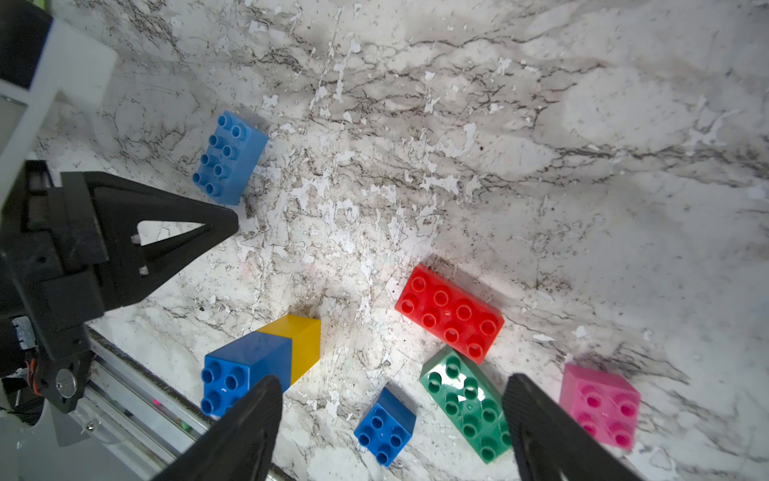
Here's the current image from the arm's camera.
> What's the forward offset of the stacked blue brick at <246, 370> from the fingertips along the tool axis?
3.8 centimeters.
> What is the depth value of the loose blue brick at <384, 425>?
18.5 centimeters.
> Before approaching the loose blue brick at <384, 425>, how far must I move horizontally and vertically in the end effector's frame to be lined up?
0.2 centimeters left, 10.1 centimeters down.
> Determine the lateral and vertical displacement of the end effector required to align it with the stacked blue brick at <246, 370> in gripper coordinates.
7.7 centimeters left, 3.8 centimeters down.
